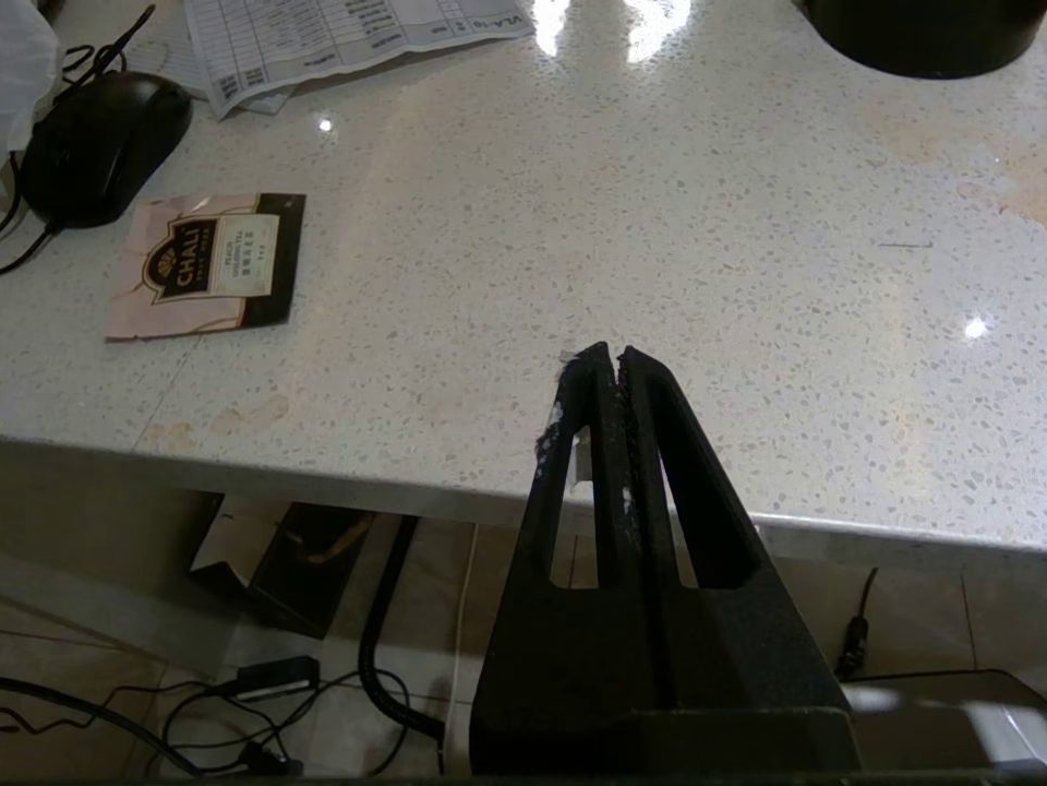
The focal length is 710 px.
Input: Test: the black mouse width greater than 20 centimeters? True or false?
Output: False
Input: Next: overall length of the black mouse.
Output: 11.1 centimeters
